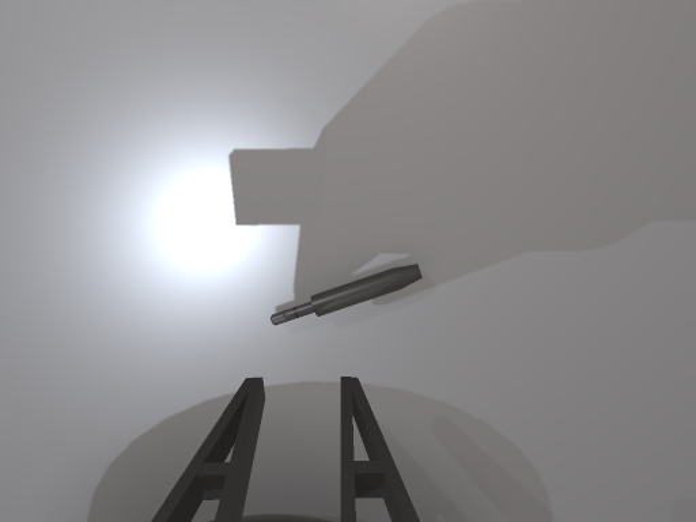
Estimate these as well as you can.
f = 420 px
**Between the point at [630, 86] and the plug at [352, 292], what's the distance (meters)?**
Roughly 0.088 m in a straight line.

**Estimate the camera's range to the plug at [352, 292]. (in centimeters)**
Approximately 12.1 cm.

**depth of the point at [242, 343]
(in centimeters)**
The camera is 13.6 cm from the point at [242, 343].

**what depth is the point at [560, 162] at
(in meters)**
Close to 0.113 m.

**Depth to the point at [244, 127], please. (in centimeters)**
Approximately 10.7 cm.

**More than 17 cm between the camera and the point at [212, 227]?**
no

